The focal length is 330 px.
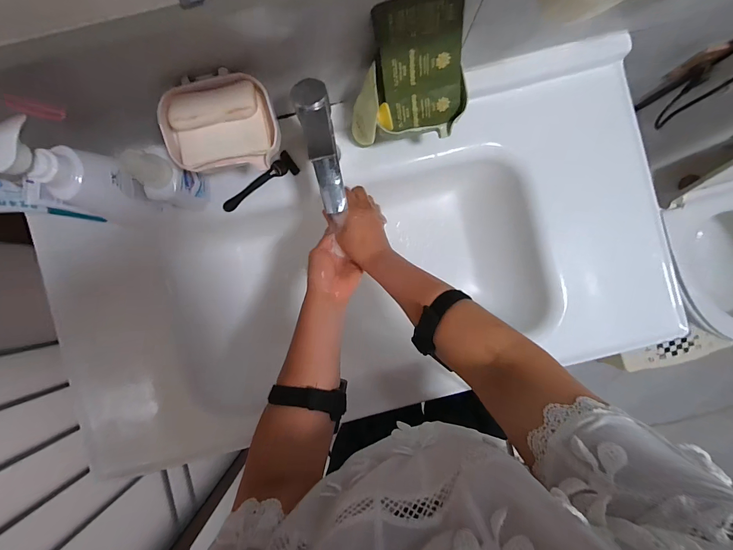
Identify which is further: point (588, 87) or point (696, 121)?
point (696, 121)

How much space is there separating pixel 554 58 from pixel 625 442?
22.94 inches

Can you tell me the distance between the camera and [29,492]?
1.541ft

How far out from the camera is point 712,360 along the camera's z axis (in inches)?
55.10

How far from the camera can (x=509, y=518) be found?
0.669ft

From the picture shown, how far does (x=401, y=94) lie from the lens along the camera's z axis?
43.7 cm

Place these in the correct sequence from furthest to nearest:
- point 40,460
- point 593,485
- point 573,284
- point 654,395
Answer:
point 654,395
point 573,284
point 40,460
point 593,485

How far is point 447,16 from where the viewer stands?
374 millimetres

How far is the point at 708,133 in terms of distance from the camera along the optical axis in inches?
30.28

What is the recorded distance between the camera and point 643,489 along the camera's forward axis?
185mm

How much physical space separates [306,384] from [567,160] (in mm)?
667

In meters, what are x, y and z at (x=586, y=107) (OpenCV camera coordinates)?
(0.393, -0.299, 0.597)

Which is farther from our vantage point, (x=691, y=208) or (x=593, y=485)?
(x=691, y=208)

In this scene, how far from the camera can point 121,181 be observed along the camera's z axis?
16.70 inches

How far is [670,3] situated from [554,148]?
0.243 meters

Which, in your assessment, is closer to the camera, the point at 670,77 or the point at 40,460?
the point at 40,460

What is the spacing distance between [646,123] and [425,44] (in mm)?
779

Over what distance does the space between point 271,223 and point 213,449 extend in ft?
1.398

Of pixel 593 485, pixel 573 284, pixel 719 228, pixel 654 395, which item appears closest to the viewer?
pixel 593 485

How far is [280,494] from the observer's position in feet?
1.097

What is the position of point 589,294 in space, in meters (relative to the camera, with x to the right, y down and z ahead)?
(0.467, 0.040, 0.701)

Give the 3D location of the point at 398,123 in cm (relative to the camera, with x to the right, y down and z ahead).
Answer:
(4.4, -21.1, 46.4)

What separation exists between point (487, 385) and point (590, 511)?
14.3cm
